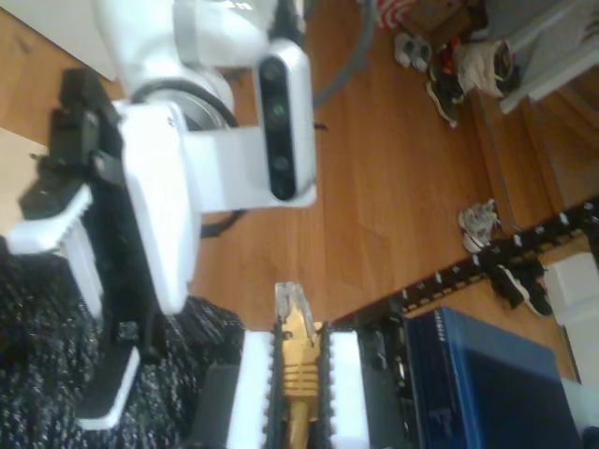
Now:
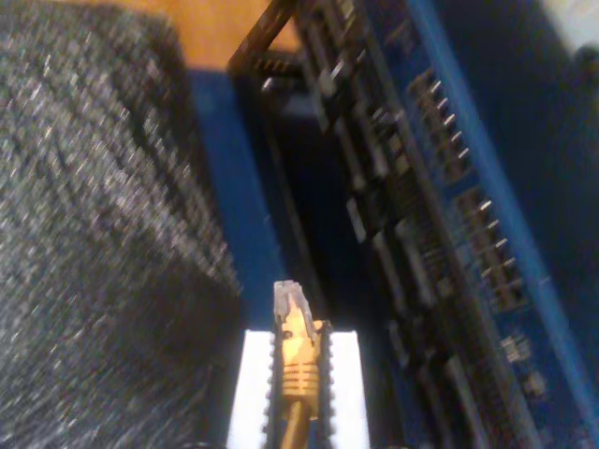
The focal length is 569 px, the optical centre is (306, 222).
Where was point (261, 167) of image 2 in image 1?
out of view
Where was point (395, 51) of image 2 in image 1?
[433, 431]
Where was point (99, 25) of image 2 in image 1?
[185, 322]
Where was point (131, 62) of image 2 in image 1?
[201, 358]
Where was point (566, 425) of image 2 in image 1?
out of view
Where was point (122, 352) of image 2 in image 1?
out of view
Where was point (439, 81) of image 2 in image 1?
out of view
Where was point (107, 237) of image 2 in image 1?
out of view
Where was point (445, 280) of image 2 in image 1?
out of view
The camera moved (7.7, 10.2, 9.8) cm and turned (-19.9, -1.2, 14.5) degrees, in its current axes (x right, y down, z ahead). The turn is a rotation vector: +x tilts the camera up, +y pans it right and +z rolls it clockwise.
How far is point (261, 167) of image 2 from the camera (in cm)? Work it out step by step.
Match in image 1: out of view, so can't triangulate
Estimated depth ≈ 63.4 cm
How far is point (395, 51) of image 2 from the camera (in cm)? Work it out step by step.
Match in image 1: (433, 431)
Lens distortion: small
Without the rotation = (433, 431) rotated by (19.9, 1.2, -14.5) degrees = (460, 190)
Disparity in y = 190 - 51 = 139 px
Pixels from centre = 190 - 222 = -32 px
Depth = (focal length · move down - pixels from centre · move ahead) / disparity = (569 · 10.2 - (-32) · 9.8) / 139 = (5803.8 - (-313.6)) / 139 = 6117.4 / 139 = 44.0 cm
